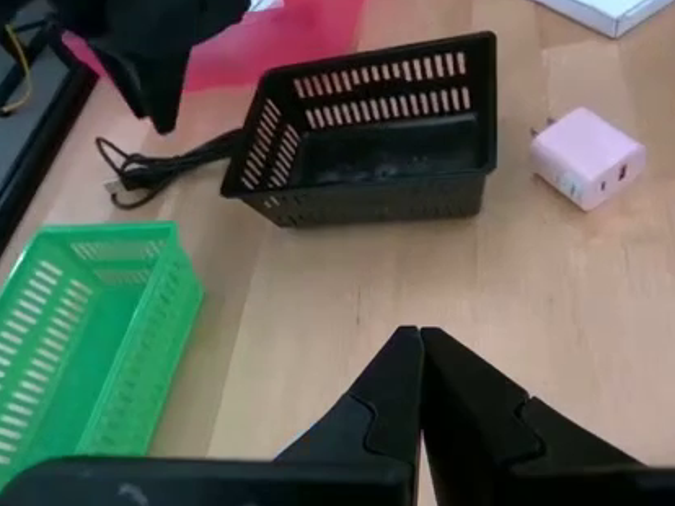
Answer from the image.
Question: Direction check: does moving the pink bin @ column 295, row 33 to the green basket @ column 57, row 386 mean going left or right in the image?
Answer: left

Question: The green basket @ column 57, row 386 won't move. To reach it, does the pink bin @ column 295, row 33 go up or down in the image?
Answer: down

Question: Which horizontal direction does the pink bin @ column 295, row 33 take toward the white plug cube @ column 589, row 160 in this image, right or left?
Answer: right

